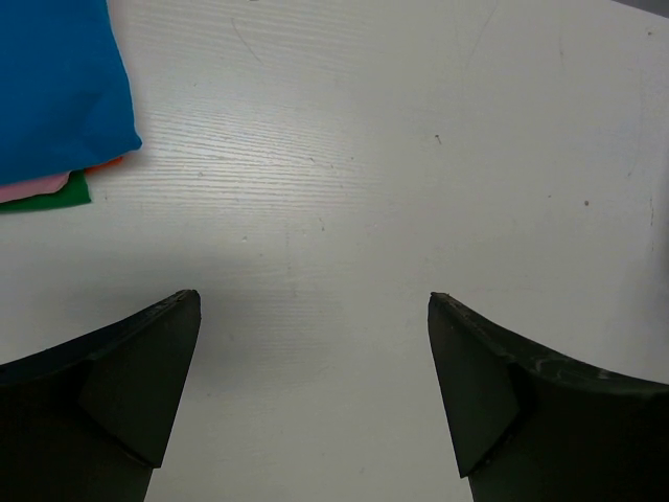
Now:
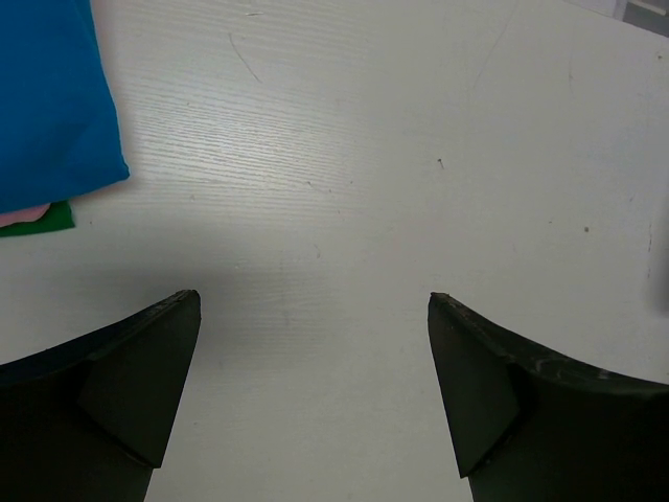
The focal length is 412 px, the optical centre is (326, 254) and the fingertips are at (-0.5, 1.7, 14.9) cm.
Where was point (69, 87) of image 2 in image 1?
[85, 57]
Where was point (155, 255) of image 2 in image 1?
[166, 231]
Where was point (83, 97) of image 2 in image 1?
[98, 67]
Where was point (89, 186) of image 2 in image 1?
[104, 155]
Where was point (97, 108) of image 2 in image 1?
[111, 77]
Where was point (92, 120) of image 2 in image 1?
[106, 90]
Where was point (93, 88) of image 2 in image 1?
[107, 59]
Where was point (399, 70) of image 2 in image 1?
[394, 50]
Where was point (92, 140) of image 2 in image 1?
[107, 109]
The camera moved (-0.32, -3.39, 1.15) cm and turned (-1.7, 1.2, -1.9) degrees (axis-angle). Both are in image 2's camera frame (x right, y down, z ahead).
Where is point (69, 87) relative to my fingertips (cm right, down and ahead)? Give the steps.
Match in image 1: (85, 57)
Lens distortion: small
With the camera's turn undone = (85, 57) rotated by (1.7, -1.2, 1.9) degrees = (77, 31)
Shift in y = 31 − 87 = -56 px
Pixels from centre = 31 − 254 = -223 px
Depth = (focal length × move down − pixels from centre × move ahead) ÷ shift = (412 × (-3.39) − (-223) × 1.15) ÷ (-56) = (-1396.68 − (-256.45)) ÷ (-56) = -1140.23 ÷ (-56) = 20.4 cm
Right of the camera ≈ -12.9 cm
Down from the camera ≈ -8.4 cm
From the fingertips = (right, down, depth) − fingertips = (-12.9, -8.4, 20.4) − (-0.5, 1.7, 14.9) = (-12.4, -10.1, 5.5) cm
Between the fingers? no
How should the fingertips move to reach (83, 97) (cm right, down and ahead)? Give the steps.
Match in image 1: (98, 67)
Lens distortion: small
With the camera's turn undone = (98, 67) rotated by (1.7, -1.2, 1.9) degrees = (90, 42)
Shift in y = 42 − 97 = -55 px
Pixels from centre = 42 − 254 = -212 px
Depth = (focal length × move down − pixels from centre × move ahead) ÷ shift = (412 × (-3.39) − (-212) × 1.15) ÷ (-55) = (-1396.68 − (-243.8)) ÷ (-55) = -1152.88 ÷ (-55) = 21.0 cm
Right of the camera ≈ -12.6 cm
Down from the camera ≈ -8.2 cm
From the fingertips = (right, down, depth) − fingertips = (-12.6, -8.2, 21.0) − (-0.5, 1.7, 14.9) = (-12.1, -9.9, 6.1) cm
Between the fingers? no
